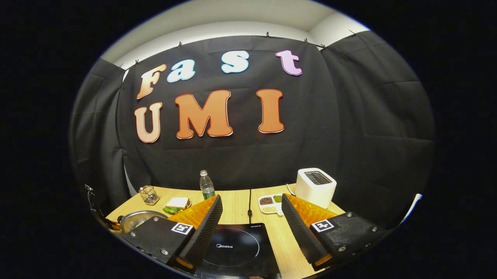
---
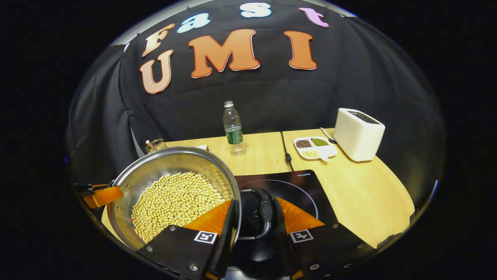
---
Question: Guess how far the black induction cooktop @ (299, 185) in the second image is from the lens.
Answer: 25.4 cm

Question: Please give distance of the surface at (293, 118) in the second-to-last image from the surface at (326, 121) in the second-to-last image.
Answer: 26.8 cm

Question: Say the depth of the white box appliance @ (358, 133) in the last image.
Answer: 29.6 cm

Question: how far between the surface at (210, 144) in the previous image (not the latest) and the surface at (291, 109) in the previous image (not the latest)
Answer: 56.6 cm

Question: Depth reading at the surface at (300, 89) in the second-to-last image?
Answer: 72.4 cm

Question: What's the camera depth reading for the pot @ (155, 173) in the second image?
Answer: 23.1 cm

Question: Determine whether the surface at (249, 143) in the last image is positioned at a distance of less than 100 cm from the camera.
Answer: yes

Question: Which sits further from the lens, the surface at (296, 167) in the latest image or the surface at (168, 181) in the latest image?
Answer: the surface at (296, 167) in the latest image

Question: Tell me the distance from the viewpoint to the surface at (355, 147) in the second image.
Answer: 31.2 cm

